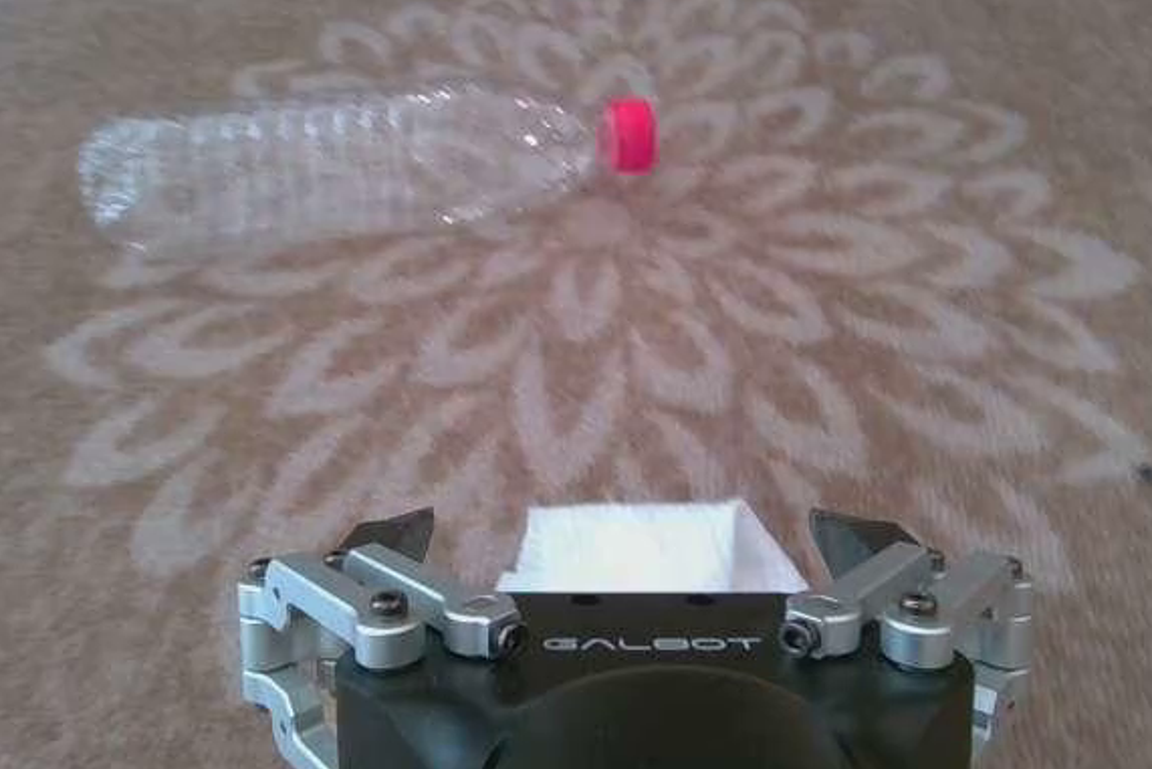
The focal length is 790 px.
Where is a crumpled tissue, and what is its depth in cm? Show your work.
Pixel: (646, 543)
Edge pixels: (521, 545), (779, 545)
Size in the image = 779 − 521 = 258 px
Physical size ≈ 8.4 cm
Depth = focal length × physical size / size in the image = 790 × 8.4 / 258 = 25.7 cm
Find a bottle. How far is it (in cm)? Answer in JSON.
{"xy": [354, 158], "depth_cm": 35.8}
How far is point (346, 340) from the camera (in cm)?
31.3
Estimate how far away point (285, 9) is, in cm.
47.0
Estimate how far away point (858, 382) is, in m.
0.299
